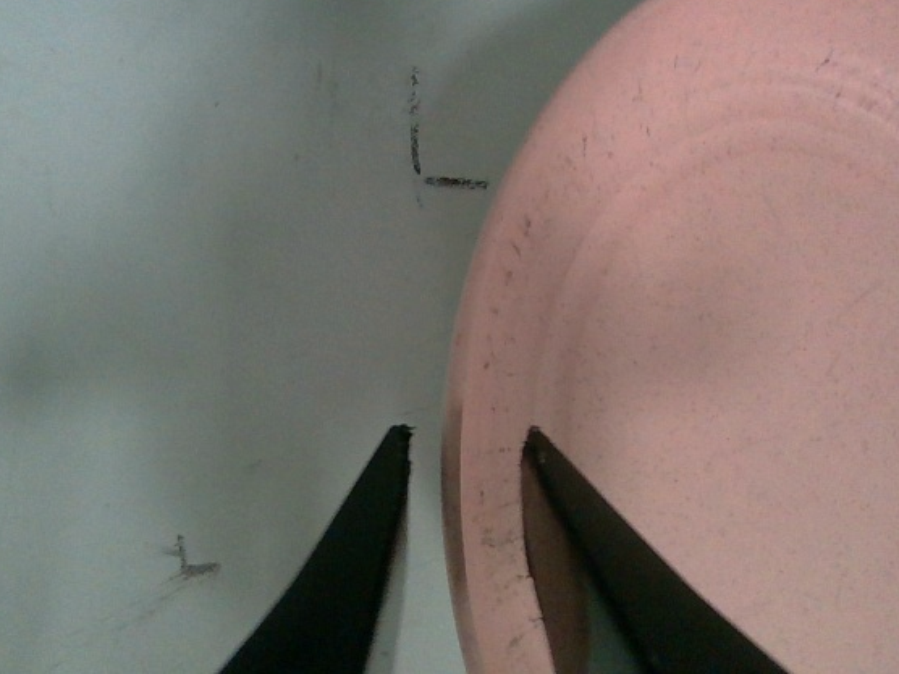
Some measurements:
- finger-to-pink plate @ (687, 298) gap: 81 mm.
